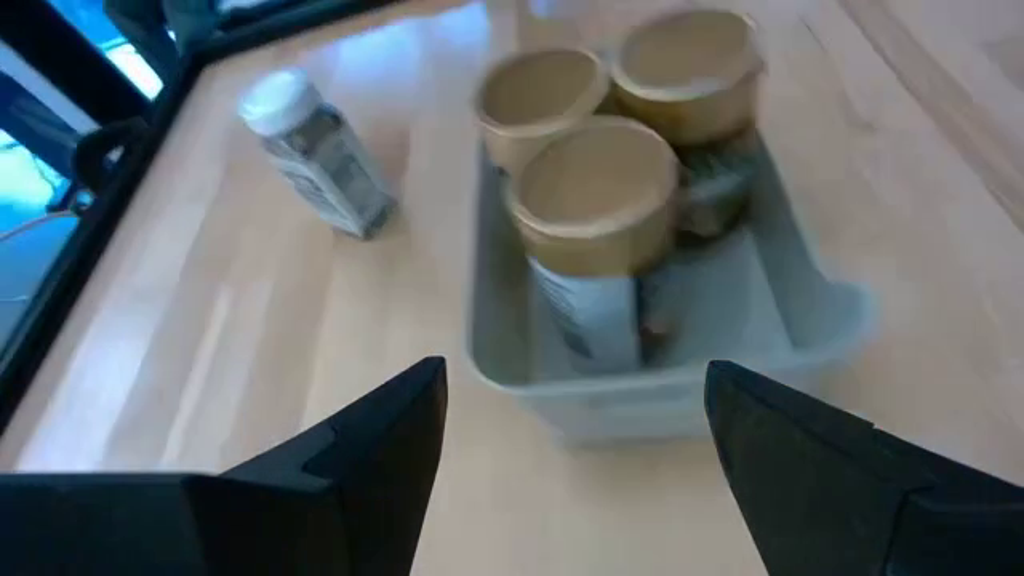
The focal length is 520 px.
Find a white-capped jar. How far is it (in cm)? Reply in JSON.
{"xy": [311, 143], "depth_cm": 30.2}
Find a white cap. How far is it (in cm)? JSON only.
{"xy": [282, 98], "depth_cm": 28.8}
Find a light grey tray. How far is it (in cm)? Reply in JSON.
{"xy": [776, 319], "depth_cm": 25.0}
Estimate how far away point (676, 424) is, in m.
0.219
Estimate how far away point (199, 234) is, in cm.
42.7
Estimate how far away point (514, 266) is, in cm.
26.0
